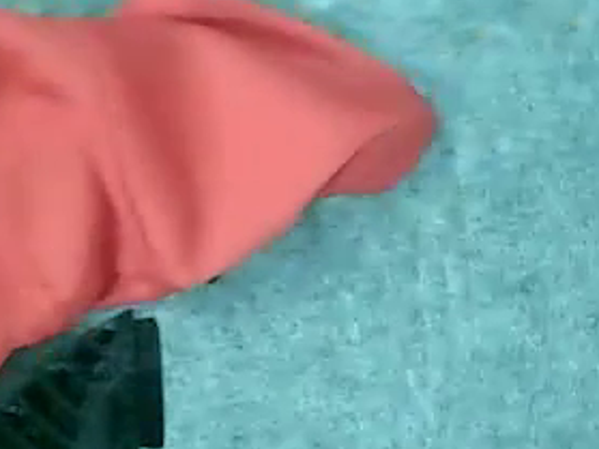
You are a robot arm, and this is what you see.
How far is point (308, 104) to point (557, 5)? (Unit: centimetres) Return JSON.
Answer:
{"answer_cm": 9.0}
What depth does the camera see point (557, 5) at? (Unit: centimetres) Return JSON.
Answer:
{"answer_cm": 28.2}
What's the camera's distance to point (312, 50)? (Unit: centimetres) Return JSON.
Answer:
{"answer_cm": 26.3}
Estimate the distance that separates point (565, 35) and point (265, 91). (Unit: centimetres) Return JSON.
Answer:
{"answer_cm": 9.7}
